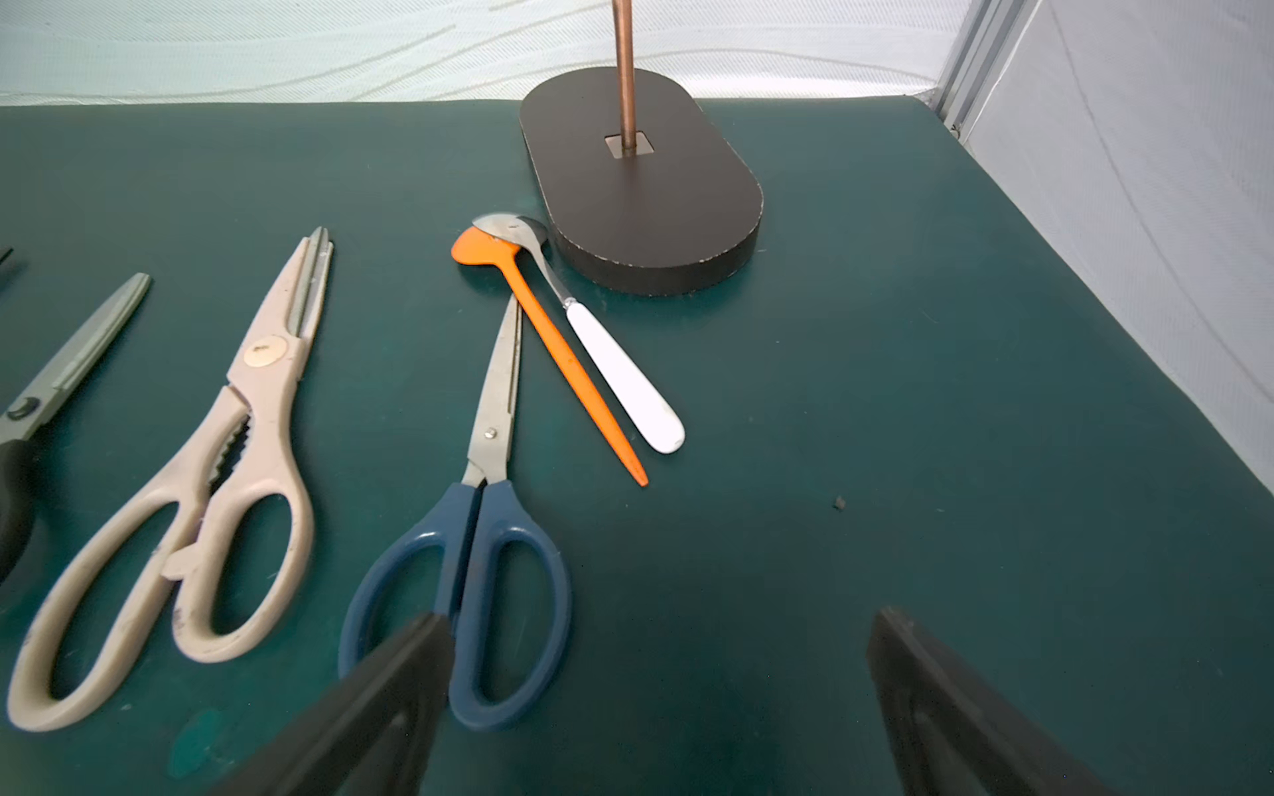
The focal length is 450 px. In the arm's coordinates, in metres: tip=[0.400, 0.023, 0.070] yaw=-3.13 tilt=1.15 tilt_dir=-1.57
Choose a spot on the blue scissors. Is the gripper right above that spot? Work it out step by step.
Blue scissors: at (471, 532)
Spot straight below the gripper: (648, 697)
Gap right in the picture ≈ -0.065 m
Gap up in the picture ≈ 0.047 m
Picture right, in the arm's axes = (cos(yaw), sin(yaw)) = (cos(-3.13), sin(-3.13)) = (-1.000, -0.012)
Picture up, in the arm's axes = (-sin(yaw), cos(yaw)) = (0.012, -1.000)
Move = gap right · picture right + gap up · picture up = -0.065 · (-1.000, -0.012) + 0.047 · (0.012, -1.000) = (0.066, -0.046) m
Target = tip + move = (0.400, 0.023) + (0.066, -0.046) = (0.466, -0.023) m
Distance to move = √(0.066² + (-0.046)²) = 0.080 m
Lined up (within 0.02 m)? 0.080 ≥ 0.02, so no
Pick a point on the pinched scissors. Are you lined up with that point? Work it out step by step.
Pinched scissors: at (188, 556)
Spot straight below the gripper: (648, 697)
Gap right in the picture ≈ -0.159 m
Gap up in the picture ≈ 0.034 m
Picture right, in the arm's axes = (cos(yaw), sin(yaw)) = (cos(-3.13), sin(-3.13)) = (-1.000, -0.012)
Picture up, in the arm's axes = (-sin(yaw), cos(yaw)) = (0.012, -1.000)
Move = gap right · picture right + gap up · picture up = -0.159 · (-1.000, -0.012) + 0.034 · (0.012, -1.000) = (0.159, -0.032) m
Target = tip + move = (0.400, 0.023) + (0.159, -0.032) = (0.559, -0.009) m
Distance to move = √(0.159² + (-0.032)²) = 0.162 m
Lined up (within 0.02 m)? 0.162 ≥ 0.02, so no
